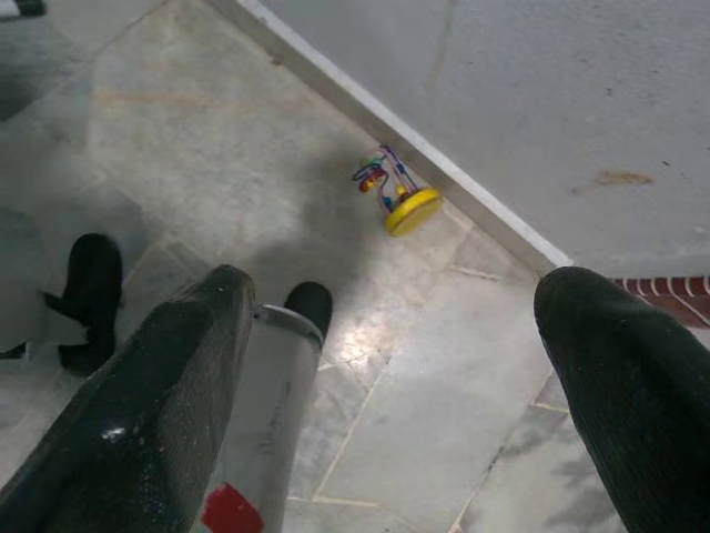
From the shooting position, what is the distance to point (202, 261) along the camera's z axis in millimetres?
645

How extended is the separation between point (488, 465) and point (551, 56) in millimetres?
559

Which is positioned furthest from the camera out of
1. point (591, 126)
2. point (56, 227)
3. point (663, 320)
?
point (56, 227)

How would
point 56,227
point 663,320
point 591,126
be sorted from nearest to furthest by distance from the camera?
point 663,320 < point 591,126 < point 56,227

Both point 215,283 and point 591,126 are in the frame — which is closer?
point 215,283

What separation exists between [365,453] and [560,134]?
492 millimetres

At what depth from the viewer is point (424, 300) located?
2.127ft

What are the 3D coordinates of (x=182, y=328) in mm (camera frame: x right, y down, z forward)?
(-26, 10, 69)

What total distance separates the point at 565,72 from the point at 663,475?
300 mm

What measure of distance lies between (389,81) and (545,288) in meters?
0.44

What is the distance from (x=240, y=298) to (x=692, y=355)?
7.5 cm

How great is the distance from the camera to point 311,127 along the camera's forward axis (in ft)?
2.14

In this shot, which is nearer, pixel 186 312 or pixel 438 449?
pixel 186 312

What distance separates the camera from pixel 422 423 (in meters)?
0.65

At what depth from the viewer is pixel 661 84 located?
25.6cm

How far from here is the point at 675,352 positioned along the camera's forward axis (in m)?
0.06

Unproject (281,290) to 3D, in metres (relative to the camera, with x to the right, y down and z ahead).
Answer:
(-0.102, 0.040, 0.644)

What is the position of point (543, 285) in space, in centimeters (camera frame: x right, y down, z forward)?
(4.2, 0.5, 9.9)

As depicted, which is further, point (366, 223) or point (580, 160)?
point (366, 223)

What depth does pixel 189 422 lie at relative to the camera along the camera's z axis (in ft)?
0.21

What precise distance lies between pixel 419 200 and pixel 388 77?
0.497 ft

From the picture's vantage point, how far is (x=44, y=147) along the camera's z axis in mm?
646

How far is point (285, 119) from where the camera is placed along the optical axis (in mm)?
654
